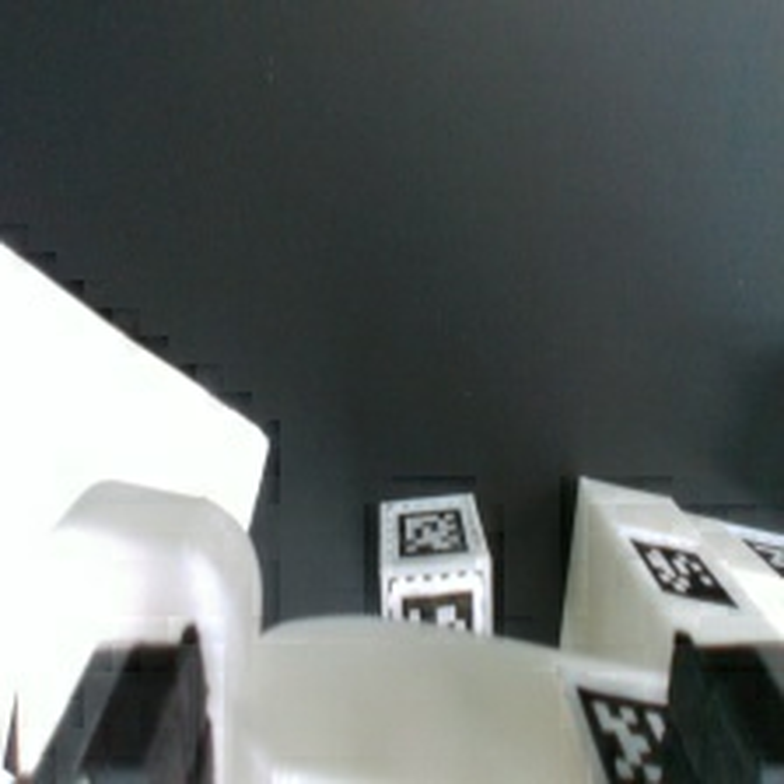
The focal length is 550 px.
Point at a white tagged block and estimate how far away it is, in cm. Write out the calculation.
Pixel: (435, 561)
Edge pixels: (383, 569), (488, 562)
Size in the image = sqrt((488 - 383)^2 + (569 - 562)^2) = 105 px
True size: about 2.9 cm
Depth = focal length * true size / size in the image = 550 * 2.9 / 105 = 15.2 cm
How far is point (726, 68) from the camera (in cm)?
16.5
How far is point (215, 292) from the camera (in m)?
0.17
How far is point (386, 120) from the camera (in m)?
0.16
